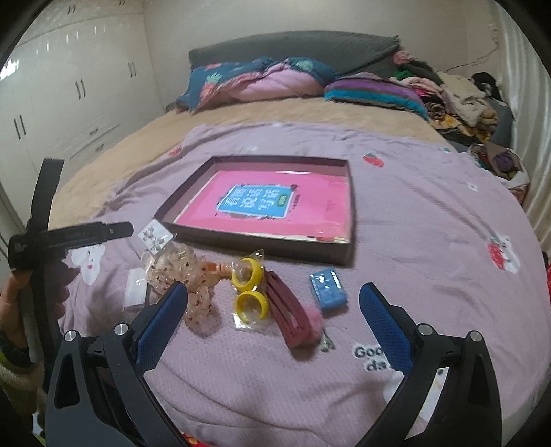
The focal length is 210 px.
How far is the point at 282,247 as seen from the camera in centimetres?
26.1

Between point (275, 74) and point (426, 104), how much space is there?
108.2cm

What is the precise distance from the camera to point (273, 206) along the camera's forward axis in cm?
35.4

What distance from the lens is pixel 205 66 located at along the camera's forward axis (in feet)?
3.764

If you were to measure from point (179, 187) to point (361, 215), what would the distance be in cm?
33.2

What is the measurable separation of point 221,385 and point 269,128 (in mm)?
682

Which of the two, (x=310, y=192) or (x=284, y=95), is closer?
(x=310, y=192)

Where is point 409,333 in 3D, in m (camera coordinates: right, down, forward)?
(0.054, 0.043, 0.064)

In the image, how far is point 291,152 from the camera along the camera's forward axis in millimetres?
500

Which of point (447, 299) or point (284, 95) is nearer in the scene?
point (447, 299)

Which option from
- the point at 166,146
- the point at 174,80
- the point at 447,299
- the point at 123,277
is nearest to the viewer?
the point at 447,299

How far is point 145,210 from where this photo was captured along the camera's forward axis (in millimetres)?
393

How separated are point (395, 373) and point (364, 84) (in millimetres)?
1288

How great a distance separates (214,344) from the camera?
19.5 cm

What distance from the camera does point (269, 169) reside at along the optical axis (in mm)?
446

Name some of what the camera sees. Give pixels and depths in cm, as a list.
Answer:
- tray (253, 240): 26.6 cm

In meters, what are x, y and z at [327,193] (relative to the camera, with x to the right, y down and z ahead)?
(0.097, -0.060, 0.371)

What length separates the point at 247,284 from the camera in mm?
217
